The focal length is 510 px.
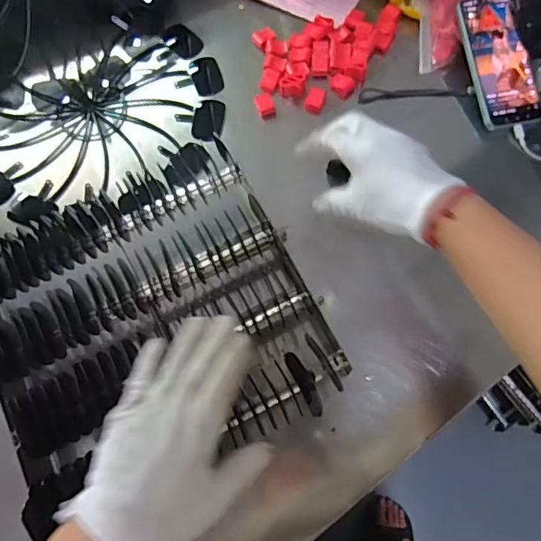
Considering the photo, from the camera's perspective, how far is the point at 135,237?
532 millimetres

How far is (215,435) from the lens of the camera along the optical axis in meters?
0.376

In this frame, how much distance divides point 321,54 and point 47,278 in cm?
42.2

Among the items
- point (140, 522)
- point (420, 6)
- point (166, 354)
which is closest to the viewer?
point (140, 522)

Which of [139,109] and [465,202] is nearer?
[465,202]

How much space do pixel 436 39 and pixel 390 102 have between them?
0.093 m

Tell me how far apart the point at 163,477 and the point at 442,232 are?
0.877 ft

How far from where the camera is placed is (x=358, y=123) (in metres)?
0.439

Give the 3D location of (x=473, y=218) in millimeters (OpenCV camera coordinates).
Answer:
(148, -38, 365)

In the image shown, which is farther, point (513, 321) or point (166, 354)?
point (166, 354)

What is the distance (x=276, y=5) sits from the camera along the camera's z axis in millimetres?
683

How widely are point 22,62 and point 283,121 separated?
13.21 inches

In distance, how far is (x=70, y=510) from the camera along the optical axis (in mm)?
365

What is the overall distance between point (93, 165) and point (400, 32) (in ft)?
1.403

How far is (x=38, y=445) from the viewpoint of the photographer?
1.502 feet

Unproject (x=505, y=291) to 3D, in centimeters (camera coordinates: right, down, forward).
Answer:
(16.8, 1.4, 35.9)

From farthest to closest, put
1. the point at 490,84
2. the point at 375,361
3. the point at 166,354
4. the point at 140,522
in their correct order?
the point at 375,361 → the point at 490,84 → the point at 166,354 → the point at 140,522

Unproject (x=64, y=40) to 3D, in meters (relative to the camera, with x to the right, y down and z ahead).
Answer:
(-0.267, -0.301, 0.662)

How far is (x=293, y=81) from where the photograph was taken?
62.4 centimetres

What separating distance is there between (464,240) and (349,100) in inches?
13.12

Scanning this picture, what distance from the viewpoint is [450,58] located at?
2.042 feet

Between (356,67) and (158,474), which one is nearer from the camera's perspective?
(158,474)

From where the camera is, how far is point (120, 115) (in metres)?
0.644
